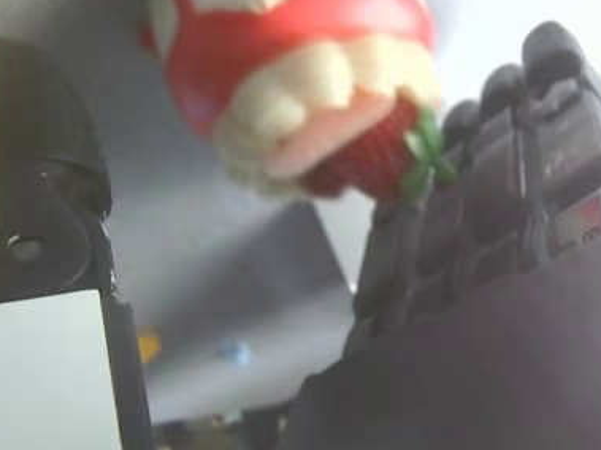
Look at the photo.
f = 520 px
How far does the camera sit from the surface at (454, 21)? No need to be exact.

18 cm

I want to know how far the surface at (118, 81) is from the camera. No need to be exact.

15 cm

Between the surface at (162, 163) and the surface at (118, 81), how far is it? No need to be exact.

4 cm

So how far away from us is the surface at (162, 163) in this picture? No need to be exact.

19 cm

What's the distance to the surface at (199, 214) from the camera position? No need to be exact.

24 cm

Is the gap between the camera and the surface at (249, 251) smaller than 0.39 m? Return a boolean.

true

